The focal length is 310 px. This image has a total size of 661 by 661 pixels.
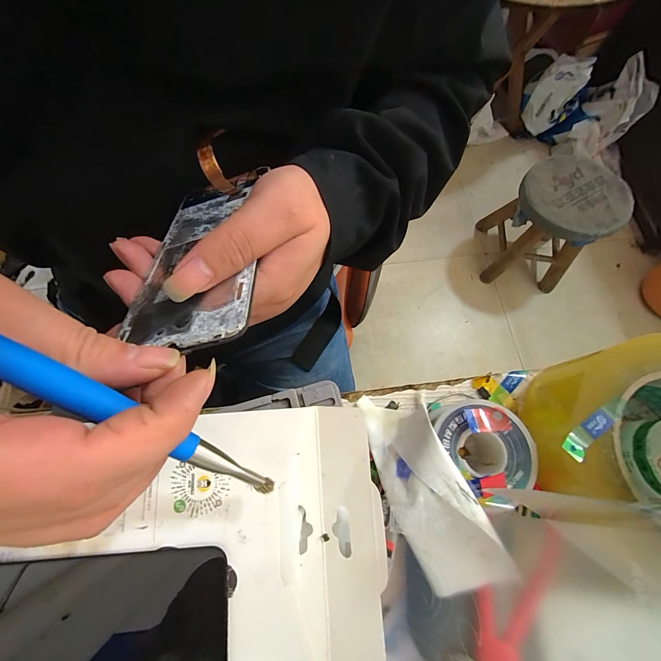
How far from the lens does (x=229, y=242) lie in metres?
0.14

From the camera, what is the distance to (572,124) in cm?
109.7

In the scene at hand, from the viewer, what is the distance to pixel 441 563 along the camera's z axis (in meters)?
0.14

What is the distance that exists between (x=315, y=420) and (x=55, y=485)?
11.2 centimetres

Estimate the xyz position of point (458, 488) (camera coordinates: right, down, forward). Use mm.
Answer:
(62, 77, 149)

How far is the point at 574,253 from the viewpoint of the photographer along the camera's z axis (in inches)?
34.36

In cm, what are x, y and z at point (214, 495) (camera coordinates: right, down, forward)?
(-6.0, 8.6, 15.9)

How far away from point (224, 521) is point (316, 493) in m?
0.05

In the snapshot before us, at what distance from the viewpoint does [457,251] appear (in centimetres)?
111.3

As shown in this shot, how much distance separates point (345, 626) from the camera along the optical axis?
141 mm

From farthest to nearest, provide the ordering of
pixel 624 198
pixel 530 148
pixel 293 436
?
pixel 530 148
pixel 624 198
pixel 293 436

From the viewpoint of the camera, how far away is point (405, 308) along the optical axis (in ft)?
3.29

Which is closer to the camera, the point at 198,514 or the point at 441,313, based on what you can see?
the point at 198,514

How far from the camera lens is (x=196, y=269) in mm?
140

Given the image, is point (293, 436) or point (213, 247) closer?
point (213, 247)

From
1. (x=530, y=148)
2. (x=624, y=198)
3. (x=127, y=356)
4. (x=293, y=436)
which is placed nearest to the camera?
(x=127, y=356)

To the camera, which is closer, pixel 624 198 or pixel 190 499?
pixel 190 499

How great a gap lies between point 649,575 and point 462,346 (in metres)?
0.89

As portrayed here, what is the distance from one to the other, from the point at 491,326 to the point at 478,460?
0.95m

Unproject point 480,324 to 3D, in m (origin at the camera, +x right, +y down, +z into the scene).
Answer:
(0.492, -0.019, 1.009)

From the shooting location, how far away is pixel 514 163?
123.0 centimetres

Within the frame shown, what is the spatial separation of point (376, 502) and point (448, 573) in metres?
0.05

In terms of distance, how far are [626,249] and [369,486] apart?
1.53m
